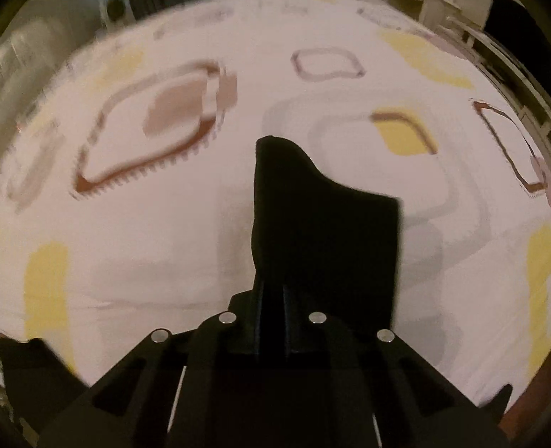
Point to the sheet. (130,257)
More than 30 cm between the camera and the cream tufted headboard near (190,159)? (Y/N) I can't see the cream tufted headboard here.
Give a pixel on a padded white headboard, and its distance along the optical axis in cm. This photo doesn't show any padded white headboard.
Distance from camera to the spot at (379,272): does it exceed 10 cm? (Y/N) Y.
